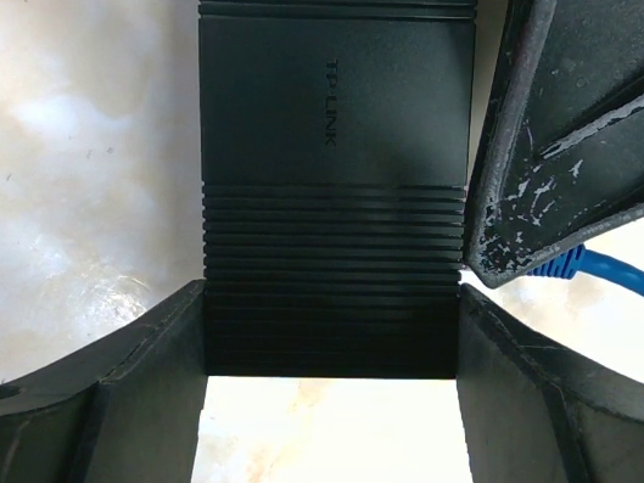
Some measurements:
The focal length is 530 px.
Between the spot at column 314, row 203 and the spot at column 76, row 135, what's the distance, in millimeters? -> 73 mm.
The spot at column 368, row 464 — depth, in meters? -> 0.192 m.
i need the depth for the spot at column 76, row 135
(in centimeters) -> 14.8 cm.
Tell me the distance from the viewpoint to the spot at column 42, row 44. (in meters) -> 0.141 m.
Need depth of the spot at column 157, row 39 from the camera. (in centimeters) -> 14.5 cm.
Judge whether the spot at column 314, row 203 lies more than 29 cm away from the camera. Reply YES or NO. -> NO.
